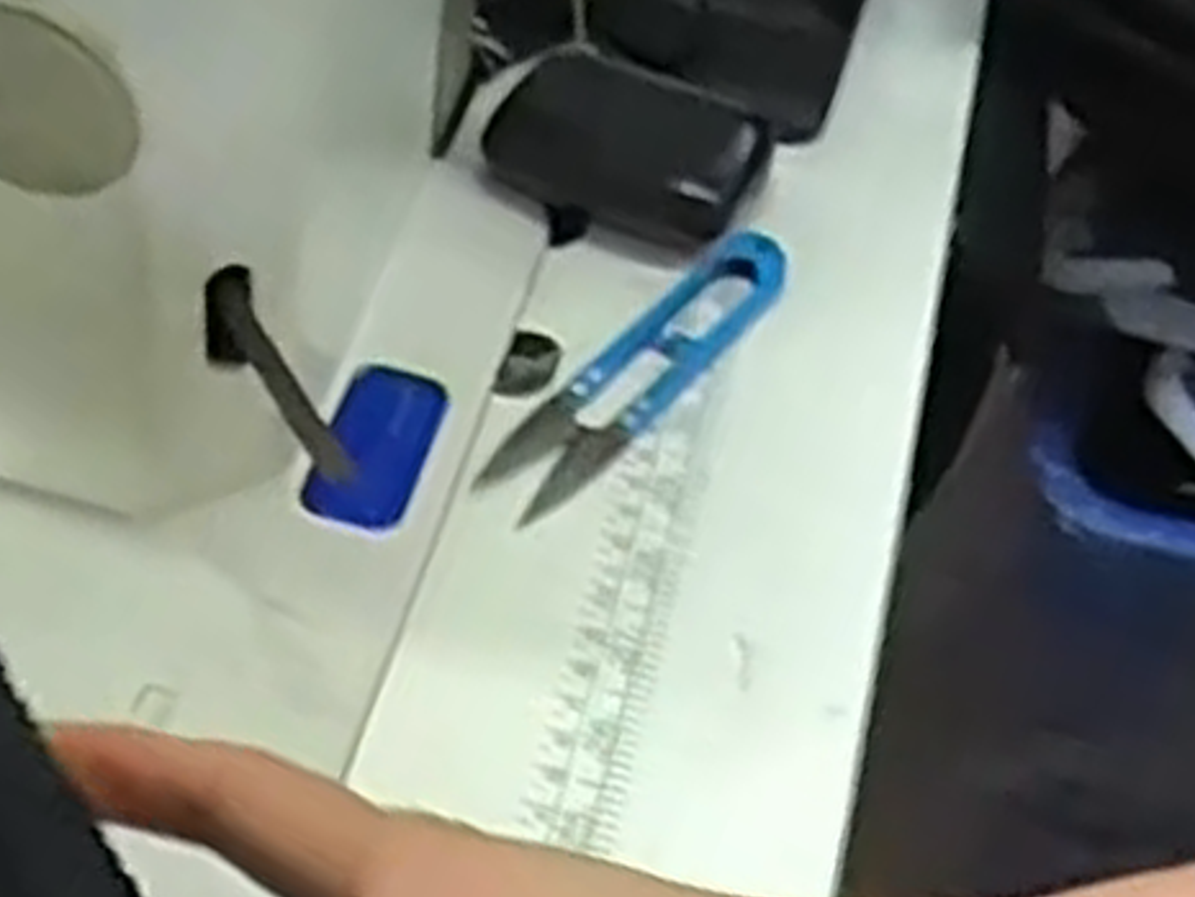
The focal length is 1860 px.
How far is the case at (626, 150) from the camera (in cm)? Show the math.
Endpoints: (493, 109), (745, 204)
Real span ≈ 8.2 cm
Span in pixels = sqrt((745 - 493)^2 + (204 - 109)^2) = 269 px
Distance = focal length * real span / span in pixels = 1860 * 8.2 / 269 = 56.7 cm
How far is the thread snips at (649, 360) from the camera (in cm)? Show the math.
Endpoints: (485, 491), (769, 236)
Real span ≈ 10.7 cm
Span in pixels = sqrt((769 - 485)^2 + (491 - 236)^2) = 382 px
Distance = focal length * real span / span in pixels = 1860 * 10.7 / 382 = 52.1 cm
